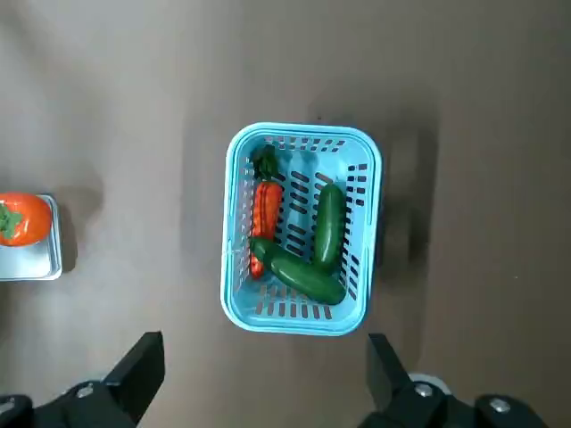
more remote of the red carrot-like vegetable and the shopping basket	The red carrot-like vegetable.
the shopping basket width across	7.9 in.
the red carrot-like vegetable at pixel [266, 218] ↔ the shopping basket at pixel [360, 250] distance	6.5 in.
